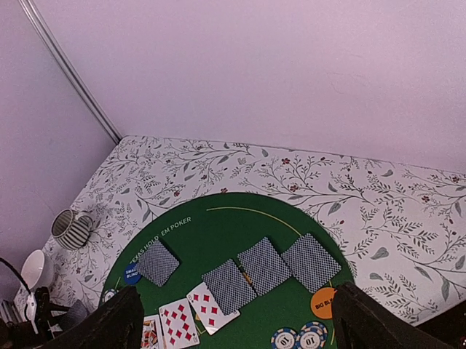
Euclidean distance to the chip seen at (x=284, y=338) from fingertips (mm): 285
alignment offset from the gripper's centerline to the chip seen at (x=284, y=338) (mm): 71 right, 255 down
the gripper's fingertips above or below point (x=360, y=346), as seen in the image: above
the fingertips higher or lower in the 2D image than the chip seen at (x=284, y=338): higher
